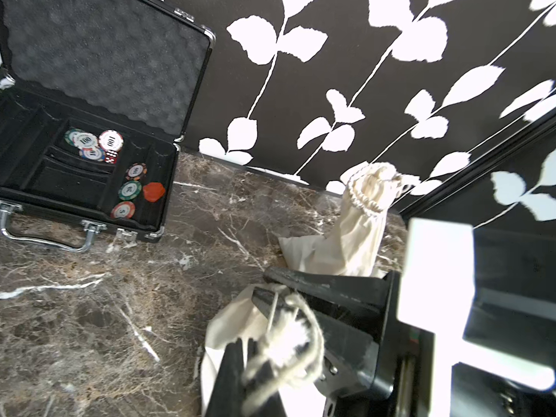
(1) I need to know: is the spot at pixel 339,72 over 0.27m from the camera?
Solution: yes
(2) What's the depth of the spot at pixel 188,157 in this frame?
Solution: roughly 55.3cm
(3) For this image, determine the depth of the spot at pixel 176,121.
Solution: roughly 48.2cm
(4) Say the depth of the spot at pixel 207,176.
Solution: roughly 55.3cm
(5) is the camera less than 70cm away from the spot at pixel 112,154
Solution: yes
